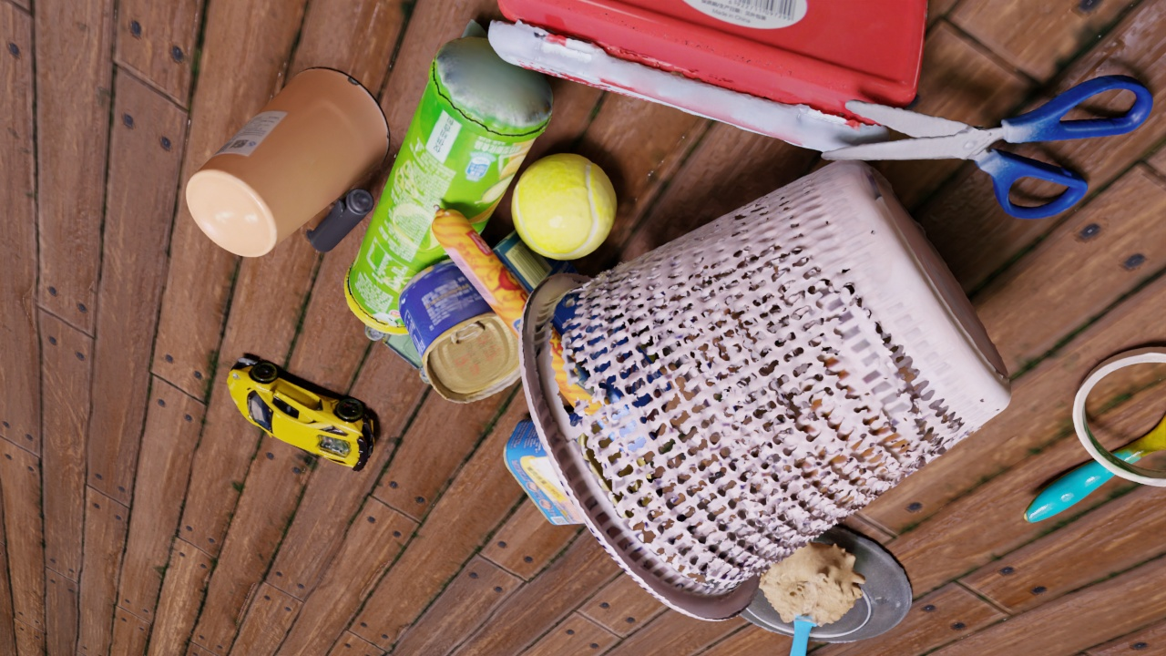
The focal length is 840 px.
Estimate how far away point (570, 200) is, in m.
0.484
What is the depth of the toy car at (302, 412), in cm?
77.6
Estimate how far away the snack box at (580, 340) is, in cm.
54.8
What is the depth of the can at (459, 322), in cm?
57.7
